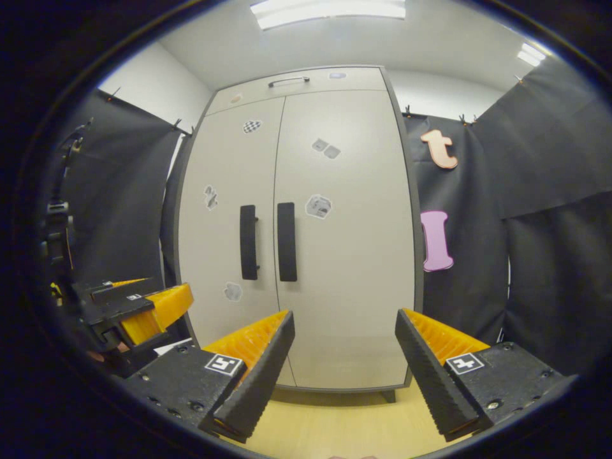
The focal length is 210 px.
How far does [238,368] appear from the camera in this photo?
65 mm

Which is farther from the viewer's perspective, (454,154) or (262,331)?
(454,154)

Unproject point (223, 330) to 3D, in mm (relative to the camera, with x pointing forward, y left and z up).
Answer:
(394, 204, -259)

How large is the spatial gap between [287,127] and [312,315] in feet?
1.44

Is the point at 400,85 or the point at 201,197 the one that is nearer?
the point at 201,197

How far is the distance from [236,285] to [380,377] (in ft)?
1.27

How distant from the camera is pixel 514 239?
61.4 centimetres

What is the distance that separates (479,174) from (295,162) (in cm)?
101.3

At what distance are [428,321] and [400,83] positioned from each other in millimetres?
1536

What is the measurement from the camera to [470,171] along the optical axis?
0.78 metres

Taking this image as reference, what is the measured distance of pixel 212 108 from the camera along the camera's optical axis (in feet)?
1.52

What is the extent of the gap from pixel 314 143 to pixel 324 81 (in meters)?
0.24

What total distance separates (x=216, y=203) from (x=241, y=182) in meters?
0.08

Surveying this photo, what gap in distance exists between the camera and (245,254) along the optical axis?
0.36 m

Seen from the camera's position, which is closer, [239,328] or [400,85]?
[239,328]

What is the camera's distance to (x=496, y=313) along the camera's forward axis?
0.65m

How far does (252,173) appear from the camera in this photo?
403 millimetres

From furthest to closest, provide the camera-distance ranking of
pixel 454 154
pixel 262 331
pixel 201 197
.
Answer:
pixel 454 154 > pixel 201 197 > pixel 262 331

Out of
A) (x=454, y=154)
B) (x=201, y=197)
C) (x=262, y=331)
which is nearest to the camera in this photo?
(x=262, y=331)

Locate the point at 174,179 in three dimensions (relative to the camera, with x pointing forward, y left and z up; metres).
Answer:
(0.979, 0.777, 0.324)

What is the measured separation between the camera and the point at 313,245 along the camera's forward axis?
36.0 cm

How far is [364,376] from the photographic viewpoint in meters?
0.32

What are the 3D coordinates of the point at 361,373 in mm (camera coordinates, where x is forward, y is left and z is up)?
(323, -102, -353)
